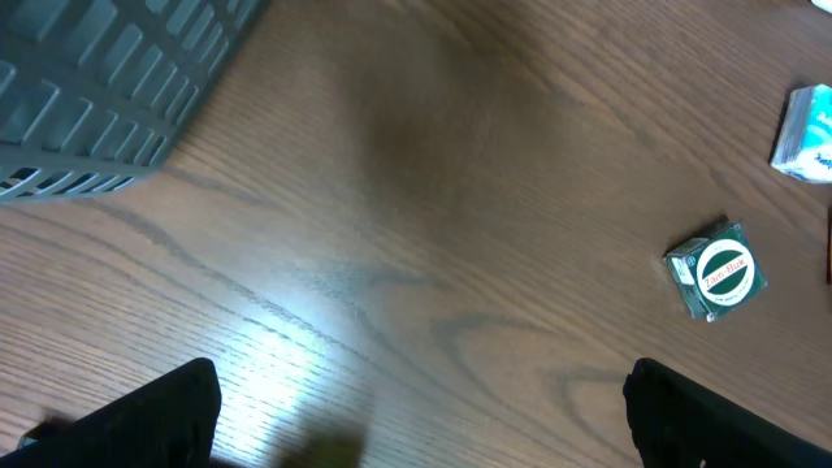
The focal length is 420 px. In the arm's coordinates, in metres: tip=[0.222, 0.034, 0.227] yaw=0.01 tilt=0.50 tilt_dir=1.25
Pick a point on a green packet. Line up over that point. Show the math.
Green packet: at (711, 264)
Going straight down, the gripper lands at: (364, 280)
Offset right in the image ≈ 0.286 m
Offset up in the image ≈ 0.015 m
Image right, in the arm's axes = (cos(yaw), sin(yaw)) = (cos(0.01), sin(0.01)) = (1.000, 0.010)
Image up, in the arm's axes = (-sin(yaw), cos(yaw)) = (-0.010, 1.000)
Move = offset right × image right + offset up × image up = 0.286 × (1.000, 0.010) + 0.015 × (-0.010, 1.000) = (0.286, 0.018) m
Goal = tip + move = (0.222, 0.034) + (0.286, 0.018) = (0.508, 0.052) m
Length of the move = √(0.286² + 0.018²) = 0.287 m
Lined up already (within 0.02 m)? 0.287 ≥ 0.02, so no
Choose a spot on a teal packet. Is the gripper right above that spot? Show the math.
Teal packet: at (801, 160)
Going straight down, the gripper lands at: (364, 280)
Offset right in the image ≈ 0.367 m
Offset up in the image ≈ 0.104 m
Image right, in the arm's axes = (cos(yaw), sin(yaw)) = (cos(0.01), sin(0.01)) = (1.000, 0.010)
Image up, in the arm's axes = (-sin(yaw), cos(yaw)) = (-0.010, 1.000)
Move = offset right × image right + offset up × image up = 0.367 × (1.000, 0.010) + 0.104 × (-0.010, 1.000) = (0.366, 0.108) m
Goal = tip + move = (0.222, 0.034) + (0.366, 0.108) = (0.588, 0.142) m
Length of the move = √(0.366² + 0.108²) = 0.382 m
Lined up (within 0.02 m)? 0.382 ≥ 0.02, so no
